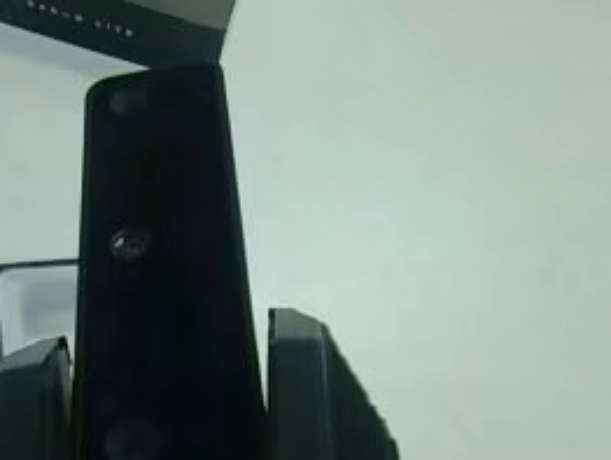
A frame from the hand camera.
What's the camera depth reading for pixel (598,244)?
30.0cm
Depth to pixel (129,143), please.
13.1cm
Looking at this photo, what's the depth of pixel (183,307)?
10.8cm
